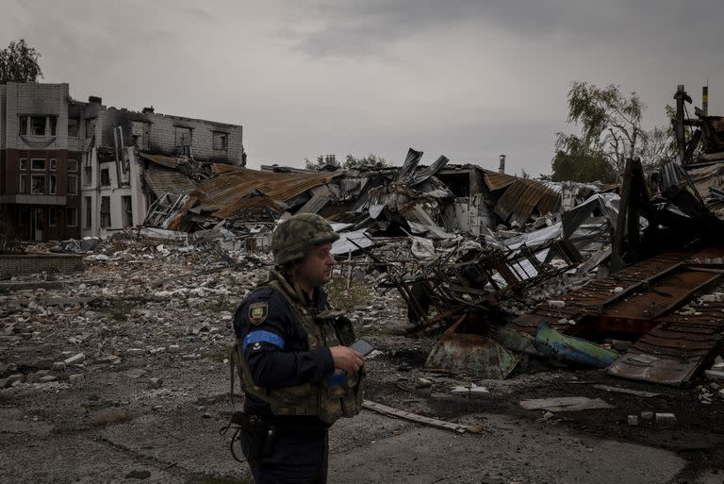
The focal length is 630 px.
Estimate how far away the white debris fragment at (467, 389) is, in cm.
560.9
